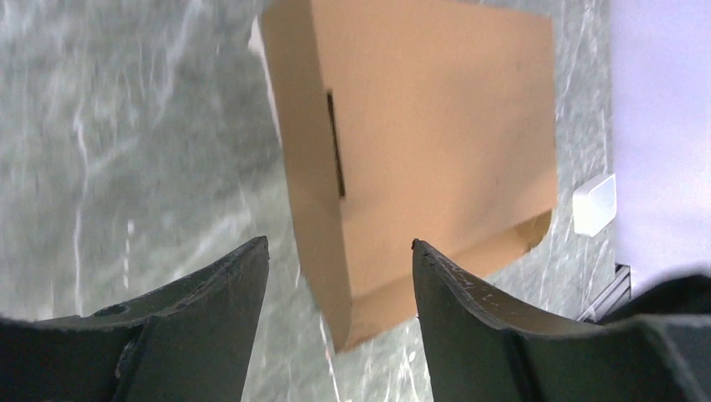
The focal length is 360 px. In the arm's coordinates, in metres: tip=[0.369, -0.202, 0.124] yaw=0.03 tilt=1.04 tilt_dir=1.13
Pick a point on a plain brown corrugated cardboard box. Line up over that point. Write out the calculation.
Plain brown corrugated cardboard box: at (433, 67)
Going straight down, the gripper lands at: (243, 228)
Gap right in the image: about 0.102 m
Gap up in the image: about 0.108 m
Image right, in the arm's axes = (cos(yaw), sin(yaw)) = (cos(0.03), sin(0.03)) = (1.000, 0.030)
Image up, in the arm's axes = (-sin(yaw), cos(yaw)) = (-0.030, 1.000)
Move = gap right * image right + gap up * image up = 0.102 * (1.000, 0.030) + 0.108 * (-0.030, 1.000) = (0.099, 0.111) m
New position = tip + move = (0.369, -0.202) + (0.099, 0.111) = (0.468, -0.091) m
Distance to move = sqrt(0.099^2 + 0.111^2) = 0.149 m
Already lined up (within 0.02 m)? 0.149 >= 0.02, so no
